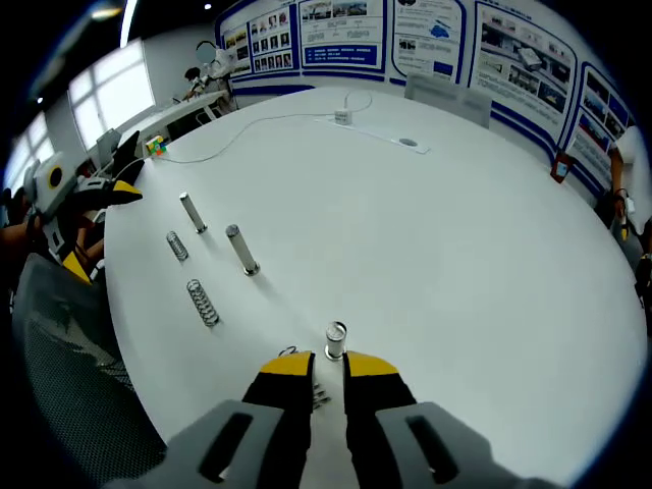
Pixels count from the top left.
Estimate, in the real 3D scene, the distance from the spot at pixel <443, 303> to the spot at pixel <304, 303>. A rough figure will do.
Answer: 0.13m
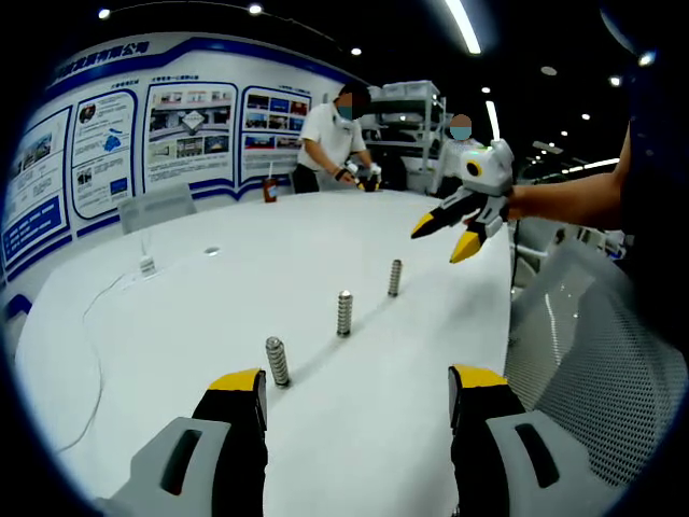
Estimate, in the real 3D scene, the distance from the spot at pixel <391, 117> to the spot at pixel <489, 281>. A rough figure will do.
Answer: 3.07m
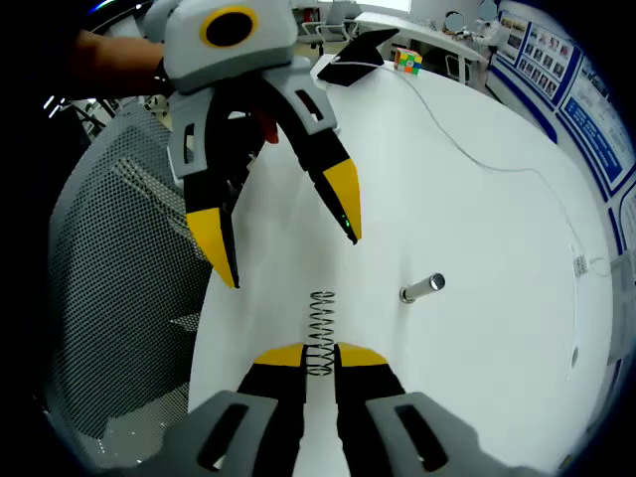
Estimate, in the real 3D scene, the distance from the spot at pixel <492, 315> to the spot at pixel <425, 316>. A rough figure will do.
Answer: 0.09m
